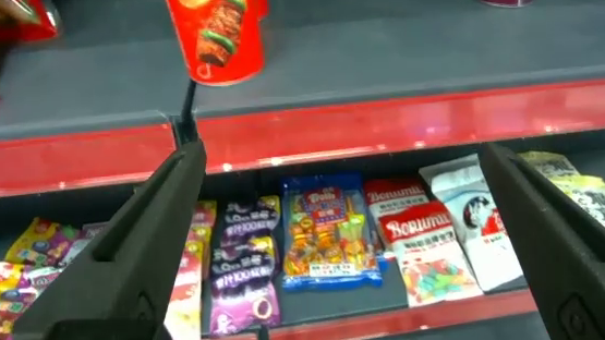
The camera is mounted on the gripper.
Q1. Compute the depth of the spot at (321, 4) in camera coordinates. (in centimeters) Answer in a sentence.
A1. The spot at (321, 4) is at a depth of 40.9 cm.

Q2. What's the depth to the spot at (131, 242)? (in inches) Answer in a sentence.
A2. The spot at (131, 242) has a depth from the camera of 3.4 in.

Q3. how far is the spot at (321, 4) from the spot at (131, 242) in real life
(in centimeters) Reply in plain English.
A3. Straight-line distance, the spot at (131, 242) to the spot at (321, 4): 38.8 cm.

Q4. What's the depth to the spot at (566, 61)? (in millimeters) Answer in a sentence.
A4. The spot at (566, 61) has a depth from the camera of 287 mm.

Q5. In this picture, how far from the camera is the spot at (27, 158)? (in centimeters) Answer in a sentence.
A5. Relative to the camera, the spot at (27, 158) sits at a depth of 26.7 cm.

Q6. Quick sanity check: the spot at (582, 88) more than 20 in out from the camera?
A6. no

